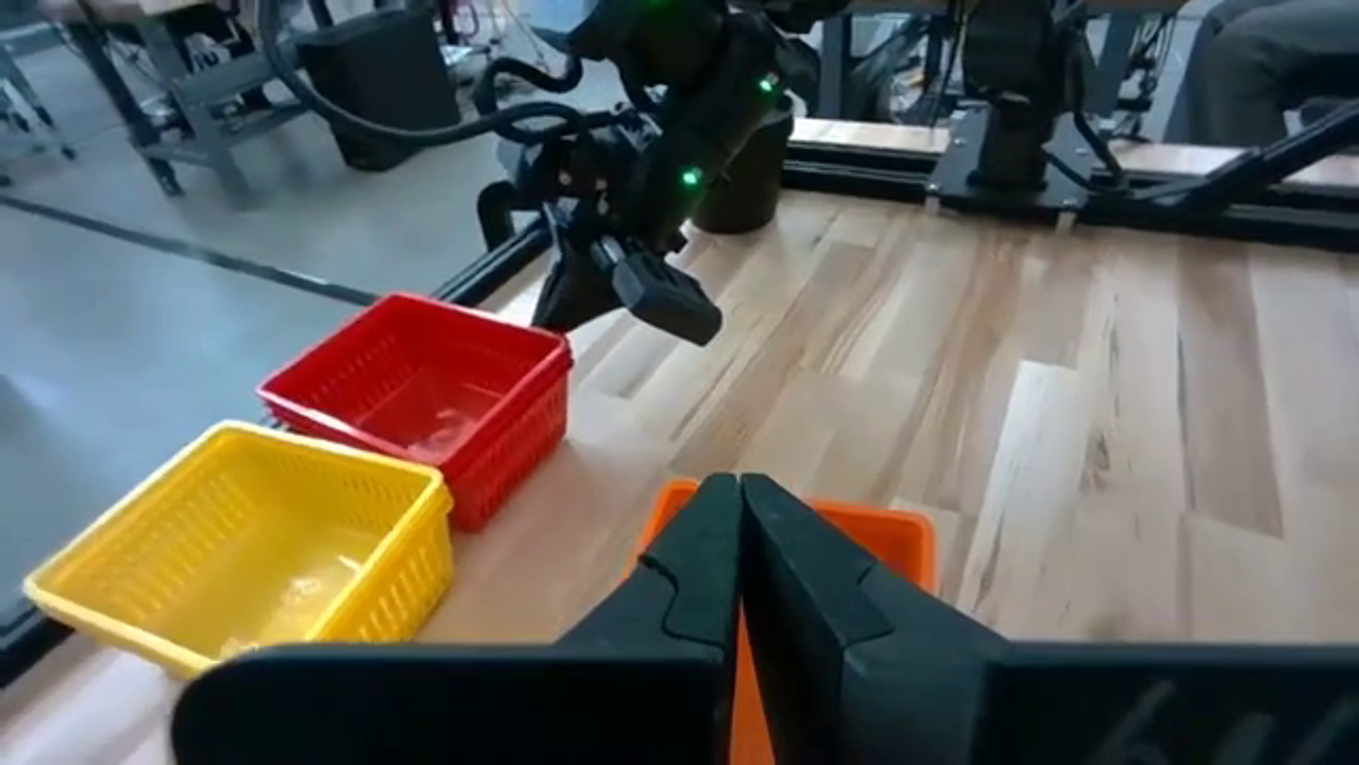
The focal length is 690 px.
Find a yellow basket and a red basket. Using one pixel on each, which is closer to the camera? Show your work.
Yellow basket: pixel (270, 545), depth ≈ 39.1 cm
Red basket: pixel (432, 385), depth ≈ 47.5 cm
Depths: 39.1 < 47.5
Answer: yellow basket
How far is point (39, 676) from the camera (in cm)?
34.7
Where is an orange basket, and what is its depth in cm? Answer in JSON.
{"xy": [895, 532], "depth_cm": 28.1}
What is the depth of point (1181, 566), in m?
0.33
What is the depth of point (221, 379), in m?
2.16
